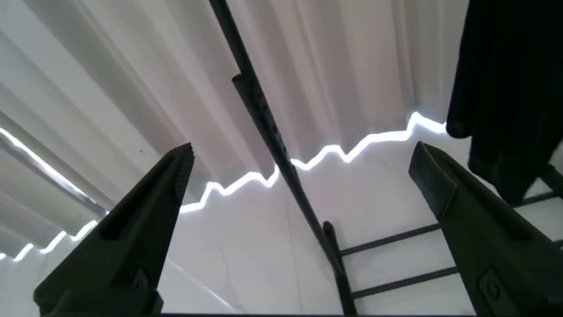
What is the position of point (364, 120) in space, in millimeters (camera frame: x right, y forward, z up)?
(362, 1192, 176)

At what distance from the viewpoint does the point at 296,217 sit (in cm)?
110.1

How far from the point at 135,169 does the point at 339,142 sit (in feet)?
2.91

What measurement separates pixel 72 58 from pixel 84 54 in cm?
3.6

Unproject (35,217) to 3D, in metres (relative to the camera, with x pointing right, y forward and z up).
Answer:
(-1.195, 1.412, -0.268)

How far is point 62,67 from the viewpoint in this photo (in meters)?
0.90

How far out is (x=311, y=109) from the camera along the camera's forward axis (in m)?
1.13

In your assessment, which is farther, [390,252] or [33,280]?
[33,280]

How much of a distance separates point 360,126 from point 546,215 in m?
0.65

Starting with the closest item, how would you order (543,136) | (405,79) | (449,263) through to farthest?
(543,136) → (449,263) → (405,79)

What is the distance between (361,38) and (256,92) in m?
0.67

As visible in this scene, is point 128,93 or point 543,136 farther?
point 128,93

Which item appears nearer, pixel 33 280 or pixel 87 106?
pixel 87 106

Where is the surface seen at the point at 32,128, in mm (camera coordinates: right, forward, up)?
(-896, 1044, 128)

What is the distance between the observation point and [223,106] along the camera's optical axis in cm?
109.0

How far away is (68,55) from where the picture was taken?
2.868 feet

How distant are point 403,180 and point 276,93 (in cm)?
56.5

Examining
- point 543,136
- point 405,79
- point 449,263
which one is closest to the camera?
point 543,136

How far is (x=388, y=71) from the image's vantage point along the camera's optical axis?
1.03 metres

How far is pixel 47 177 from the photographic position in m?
1.24

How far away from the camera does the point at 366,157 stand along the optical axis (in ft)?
3.85

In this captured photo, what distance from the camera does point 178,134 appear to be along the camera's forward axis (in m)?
1.17

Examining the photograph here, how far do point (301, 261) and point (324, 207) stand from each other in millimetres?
225
